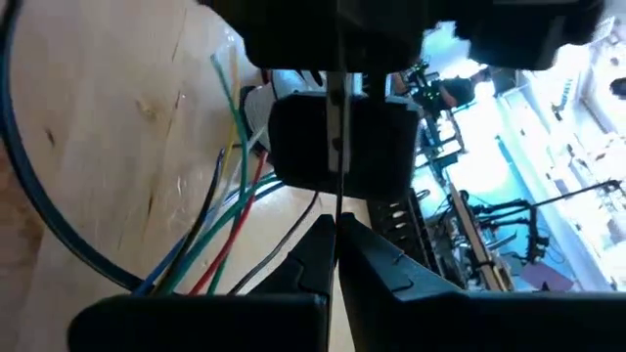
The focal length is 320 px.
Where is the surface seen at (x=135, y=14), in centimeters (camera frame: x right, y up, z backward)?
(-8.8, 8.2, -15.8)

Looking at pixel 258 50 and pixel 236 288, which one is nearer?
pixel 258 50

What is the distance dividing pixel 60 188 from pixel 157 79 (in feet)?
0.242

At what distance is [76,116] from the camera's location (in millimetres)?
113

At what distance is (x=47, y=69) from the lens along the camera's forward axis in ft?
0.361

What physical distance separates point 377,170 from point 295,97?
0.041 metres

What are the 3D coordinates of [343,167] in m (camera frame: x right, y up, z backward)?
(0.012, 0.003, -0.118)

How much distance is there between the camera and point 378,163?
11.9 cm

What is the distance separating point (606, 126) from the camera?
9.001ft

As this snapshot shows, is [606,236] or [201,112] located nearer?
[201,112]

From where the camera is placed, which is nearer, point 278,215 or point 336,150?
point 336,150

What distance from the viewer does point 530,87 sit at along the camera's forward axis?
10.092 feet

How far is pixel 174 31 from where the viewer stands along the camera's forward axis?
18.0 cm

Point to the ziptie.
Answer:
(339,200)

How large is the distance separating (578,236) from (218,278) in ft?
11.516

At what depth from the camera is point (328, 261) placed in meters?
0.071

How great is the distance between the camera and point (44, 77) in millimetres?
108

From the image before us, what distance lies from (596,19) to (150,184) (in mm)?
163
